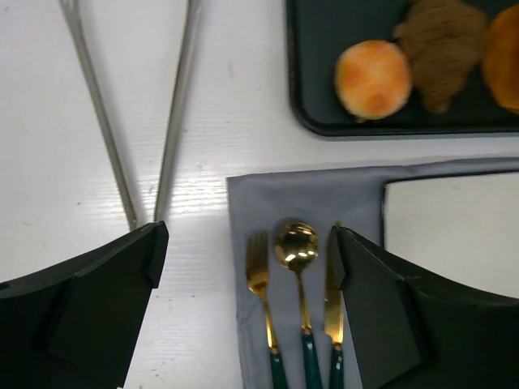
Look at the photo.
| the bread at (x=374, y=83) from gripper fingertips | 0.189 m |
